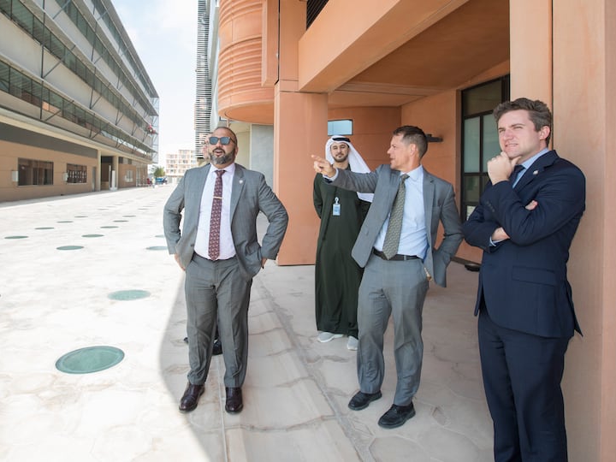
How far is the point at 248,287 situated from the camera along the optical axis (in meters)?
3.05

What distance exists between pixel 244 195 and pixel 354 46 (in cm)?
319

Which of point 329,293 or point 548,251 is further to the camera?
point 329,293

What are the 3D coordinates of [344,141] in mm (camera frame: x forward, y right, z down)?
(3814, 320, -786)

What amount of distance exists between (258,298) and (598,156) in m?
4.44

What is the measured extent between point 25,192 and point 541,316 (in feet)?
94.8

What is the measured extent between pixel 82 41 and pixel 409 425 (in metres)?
36.7

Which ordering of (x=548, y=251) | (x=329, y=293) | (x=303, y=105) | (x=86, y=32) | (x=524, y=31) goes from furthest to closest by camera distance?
(x=86, y=32)
(x=303, y=105)
(x=329, y=293)
(x=524, y=31)
(x=548, y=251)

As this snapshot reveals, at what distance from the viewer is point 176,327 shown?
14.7 ft

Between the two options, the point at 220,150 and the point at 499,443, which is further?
the point at 220,150

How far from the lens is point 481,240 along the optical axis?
2.08 m

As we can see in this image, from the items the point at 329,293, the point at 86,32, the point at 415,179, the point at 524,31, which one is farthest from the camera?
the point at 86,32

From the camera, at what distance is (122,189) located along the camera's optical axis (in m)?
50.4

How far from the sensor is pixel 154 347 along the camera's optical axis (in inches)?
155

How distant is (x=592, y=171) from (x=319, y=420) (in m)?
2.09

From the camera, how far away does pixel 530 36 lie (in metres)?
2.25

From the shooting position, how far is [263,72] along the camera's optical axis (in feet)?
27.4

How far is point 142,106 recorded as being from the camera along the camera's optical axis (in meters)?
59.3

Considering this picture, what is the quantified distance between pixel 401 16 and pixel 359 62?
162 cm

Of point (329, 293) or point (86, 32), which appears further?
point (86, 32)

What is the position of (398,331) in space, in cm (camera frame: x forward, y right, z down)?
(280, 58, 65)

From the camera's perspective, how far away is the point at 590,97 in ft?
6.27

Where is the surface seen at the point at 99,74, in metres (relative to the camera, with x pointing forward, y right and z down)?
(35.36, -16.85, -12.70)
